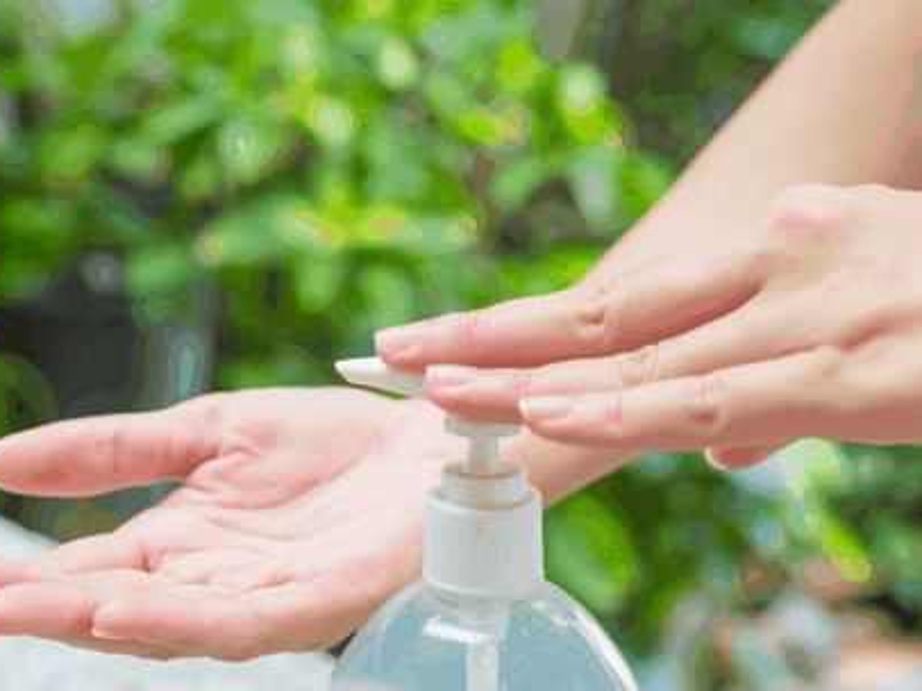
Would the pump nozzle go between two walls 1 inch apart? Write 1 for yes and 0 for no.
1
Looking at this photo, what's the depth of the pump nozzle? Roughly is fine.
About 15 inches
